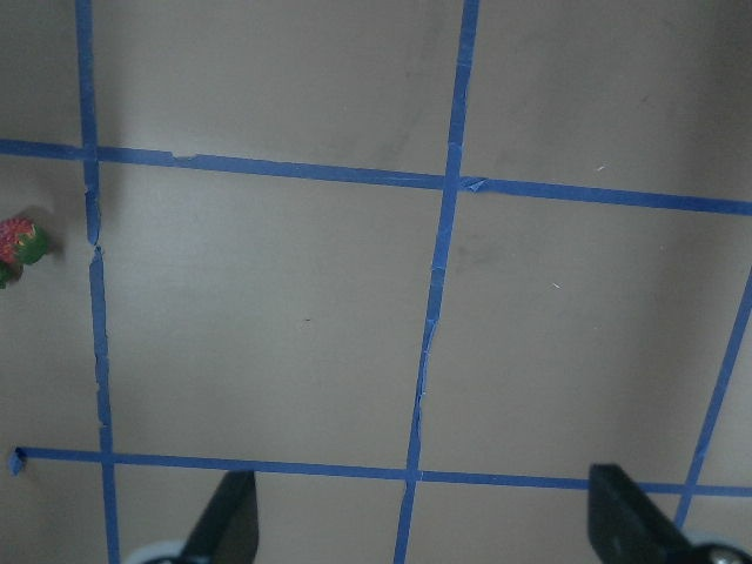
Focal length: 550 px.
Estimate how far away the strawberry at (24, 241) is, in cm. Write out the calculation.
Real size ≈ 3.1 cm
Endpoints: (24, 217), (24, 263)
Apparent size = 263 - 217 = 46 px
Distance = focal length × real size / apparent size = 550 × 3.1 / 46 = 37.1 cm
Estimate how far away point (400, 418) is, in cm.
42.9
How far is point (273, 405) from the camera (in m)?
0.422
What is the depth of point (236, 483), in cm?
13.6
